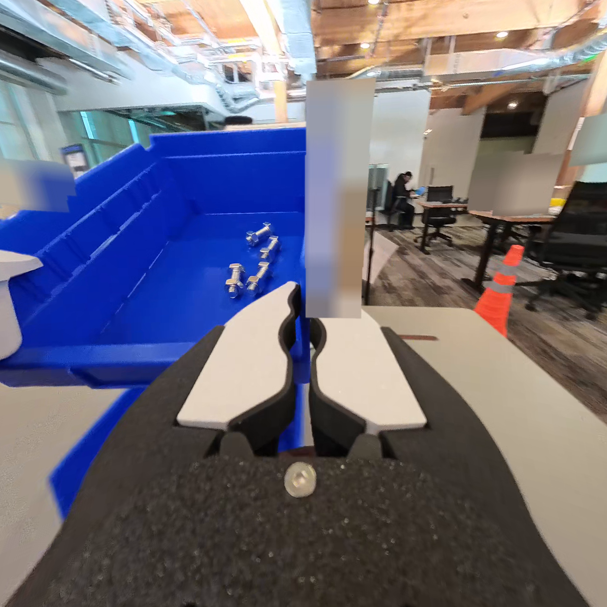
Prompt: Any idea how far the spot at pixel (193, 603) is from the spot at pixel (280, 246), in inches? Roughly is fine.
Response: 11 in.

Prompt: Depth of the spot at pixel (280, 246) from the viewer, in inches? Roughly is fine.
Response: 12 in.

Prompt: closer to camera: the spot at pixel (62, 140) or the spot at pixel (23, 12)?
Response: The spot at pixel (23, 12).

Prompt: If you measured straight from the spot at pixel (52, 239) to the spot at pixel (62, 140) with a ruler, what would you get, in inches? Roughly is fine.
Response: 275 in.

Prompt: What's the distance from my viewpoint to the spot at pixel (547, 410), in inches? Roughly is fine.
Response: 16 in.

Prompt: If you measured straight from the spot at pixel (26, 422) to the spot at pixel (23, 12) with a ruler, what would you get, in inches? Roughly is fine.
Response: 190 in.

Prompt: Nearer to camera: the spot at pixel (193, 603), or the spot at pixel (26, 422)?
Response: The spot at pixel (193, 603).

